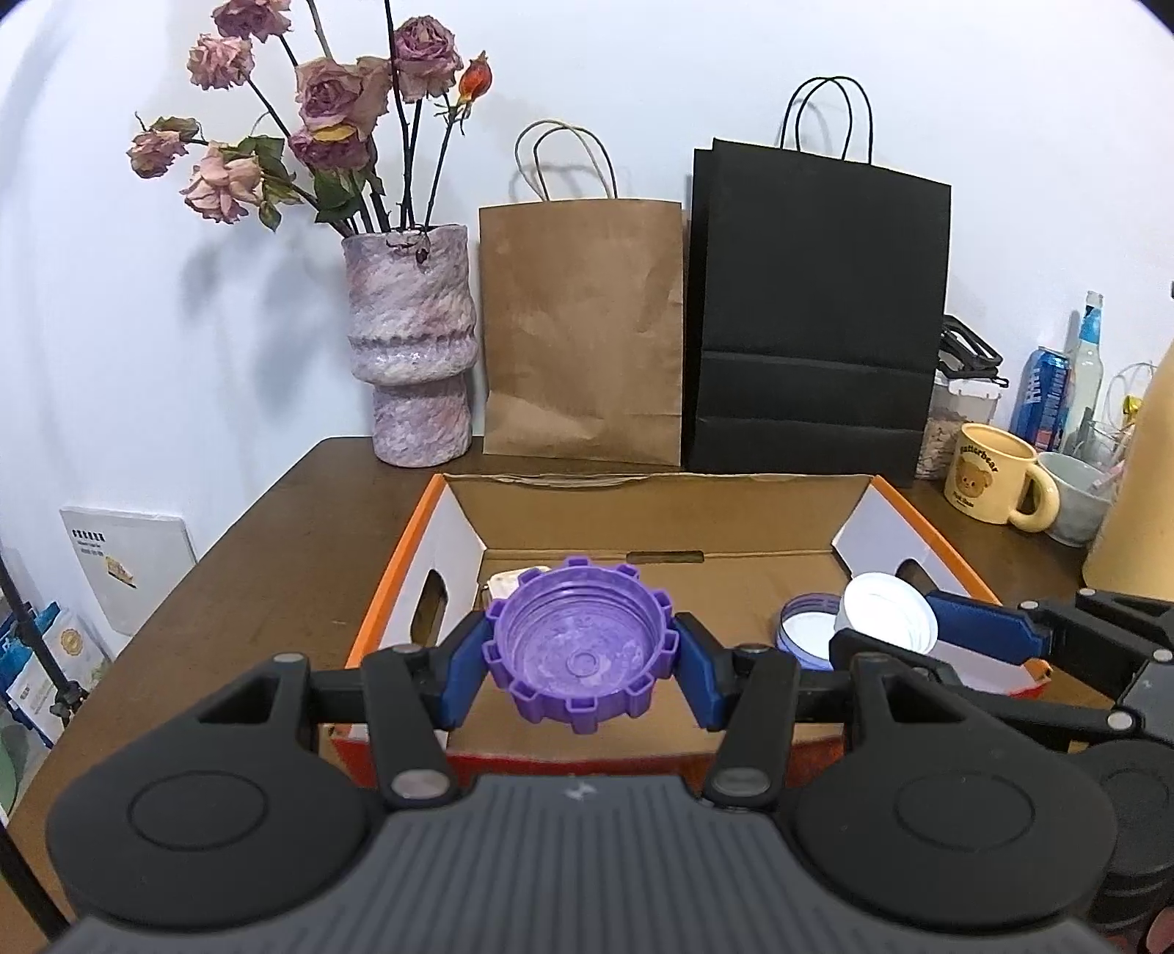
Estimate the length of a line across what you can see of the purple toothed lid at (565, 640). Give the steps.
Real size ~ 4.9 cm
Endpoints: (494, 624), (672, 665)
Apparent size = sqrt((672 - 494)**2 + (665 - 624)**2) = 183 px
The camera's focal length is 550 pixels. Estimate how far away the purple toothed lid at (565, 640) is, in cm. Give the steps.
Distance = focal length * real size / apparent size = 550 * 4.9 / 183 = 14.7 cm
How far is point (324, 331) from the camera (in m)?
0.602
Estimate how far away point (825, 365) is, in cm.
48.2
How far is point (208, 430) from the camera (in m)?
0.670
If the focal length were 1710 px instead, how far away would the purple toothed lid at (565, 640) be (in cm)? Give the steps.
Distance = focal length * real size / apparent size = 1710 * 4.9 / 183 = 45.8 cm
